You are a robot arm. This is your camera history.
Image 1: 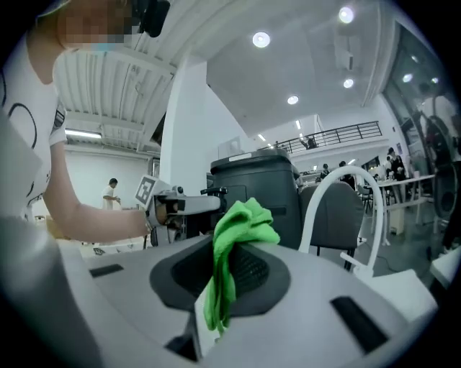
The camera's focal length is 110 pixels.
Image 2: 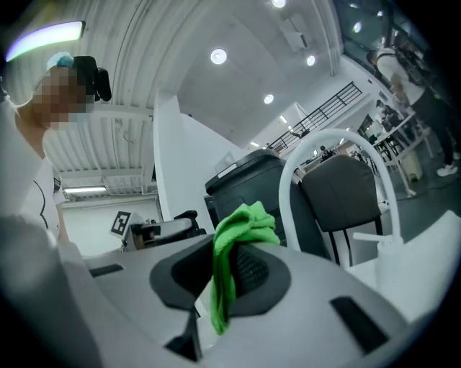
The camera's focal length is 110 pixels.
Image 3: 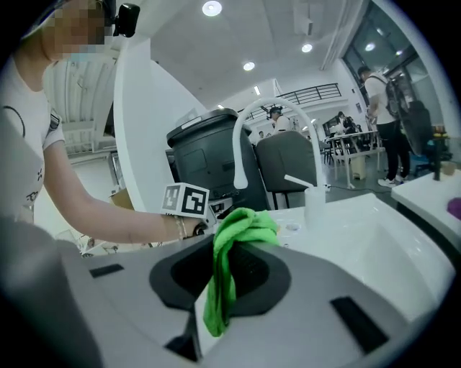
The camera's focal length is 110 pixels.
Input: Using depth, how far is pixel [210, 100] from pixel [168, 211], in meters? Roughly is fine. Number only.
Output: 6.1
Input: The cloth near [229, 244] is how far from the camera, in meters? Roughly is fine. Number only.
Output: 0.1
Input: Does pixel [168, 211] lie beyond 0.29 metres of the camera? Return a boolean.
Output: False
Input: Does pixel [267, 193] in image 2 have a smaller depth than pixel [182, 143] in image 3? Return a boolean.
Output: True
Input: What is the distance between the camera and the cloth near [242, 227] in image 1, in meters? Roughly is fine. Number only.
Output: 0.1
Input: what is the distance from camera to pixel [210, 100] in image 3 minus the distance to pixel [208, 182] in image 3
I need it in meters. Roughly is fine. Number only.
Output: 4.0
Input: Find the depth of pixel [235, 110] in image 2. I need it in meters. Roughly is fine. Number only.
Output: 4.2
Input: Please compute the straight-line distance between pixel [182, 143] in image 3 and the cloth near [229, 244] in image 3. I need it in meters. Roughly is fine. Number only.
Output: 0.7
